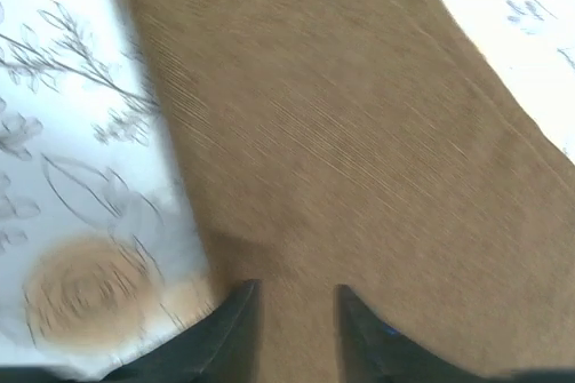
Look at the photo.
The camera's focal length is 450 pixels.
side offset from the jaws to the brown cloth napkin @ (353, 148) (centimeters): 2 to the right
fingers to the brown cloth napkin forward along the gripper's axis (centimeters): 6
